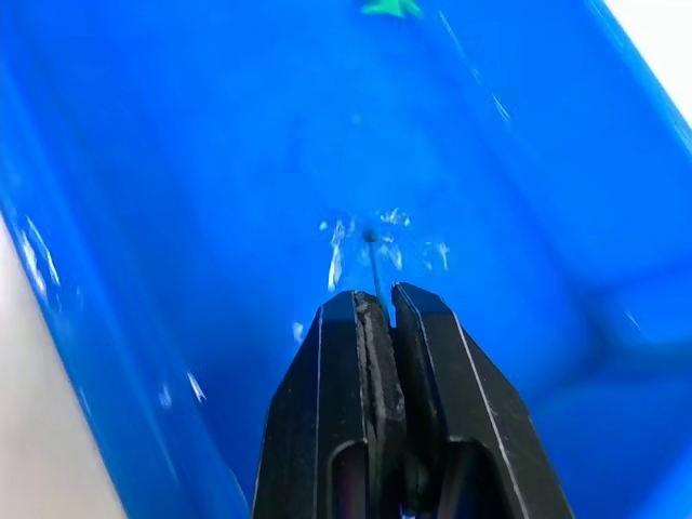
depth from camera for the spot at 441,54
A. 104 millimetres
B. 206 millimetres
B
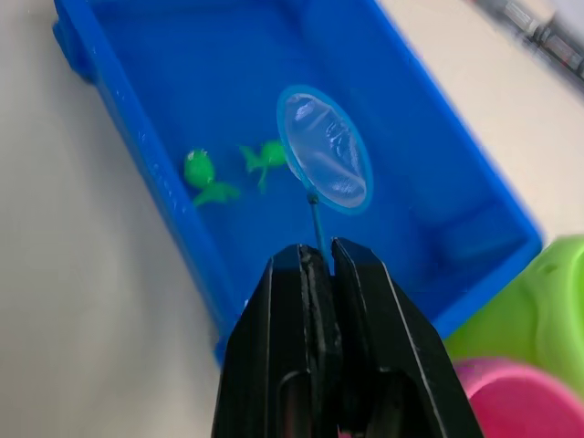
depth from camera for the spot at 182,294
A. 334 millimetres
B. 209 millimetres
B
